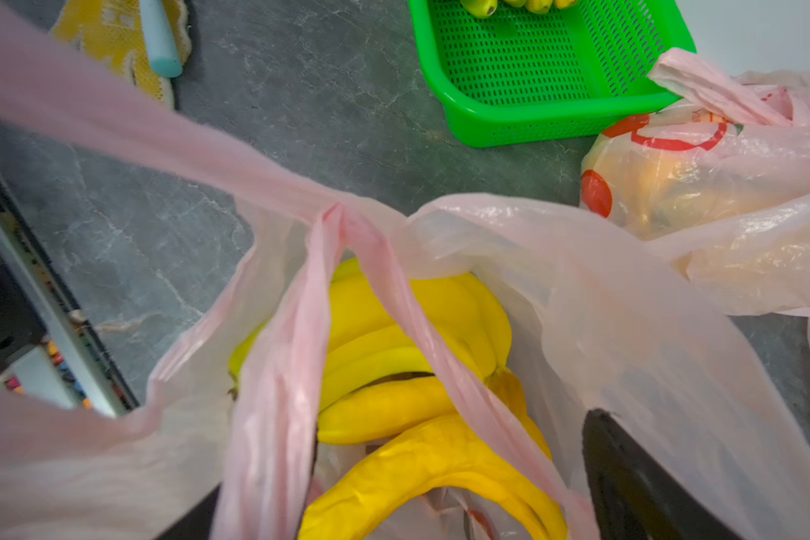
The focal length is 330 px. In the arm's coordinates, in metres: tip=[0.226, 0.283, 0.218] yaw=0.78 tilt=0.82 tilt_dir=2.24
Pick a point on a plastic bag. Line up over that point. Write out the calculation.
Plastic bag: pixel (757, 181)
Going straight down, the gripper lands at: (419, 392)
Error right in the picture ≈ 0.240 m
Error up in the picture ≈ 0.142 m
Picture right, in the arm's axes = (cos(yaw), sin(yaw)) = (cos(0.78), sin(0.78)) = (0.711, 0.703)
Picture up, in the arm's axes = (-sin(yaw), cos(yaw)) = (-0.703, 0.711)
Move = error right × picture right + error up × picture up = 0.240 × (0.711, 0.703) + 0.142 × (-0.703, 0.711) = (0.071, 0.270) m
New position = tip + move = (0.226, 0.283) + (0.071, 0.270) = (0.297, 0.553) m
Distance to move = √(0.071² + 0.270²) = 0.279 m
Already lined up (within 0.02 m)? 0.279 ≥ 0.02, so no
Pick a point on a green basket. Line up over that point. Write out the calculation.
Green basket: pixel (530, 77)
Going straight down, the gripper lands at: (419, 392)
Error right in the picture ≈ 0.118 m
Error up in the picture ≈ 0.327 m
Picture right, in the arm's axes = (cos(yaw), sin(yaw)) = (cos(0.78), sin(0.78)) = (0.711, 0.703)
Picture up, in the arm's axes = (-sin(yaw), cos(yaw)) = (-0.703, 0.711)
Move = error right × picture right + error up × picture up = 0.118 × (0.711, 0.703) + 0.327 × (-0.703, 0.711) = (-0.146, 0.315) m
New position = tip + move = (0.226, 0.283) + (-0.146, 0.315) = (0.080, 0.598) m
Distance to move = √((-0.146)² + 0.315²) = 0.347 m
Already lined up (within 0.02 m)? 0.347 ≥ 0.02, so no
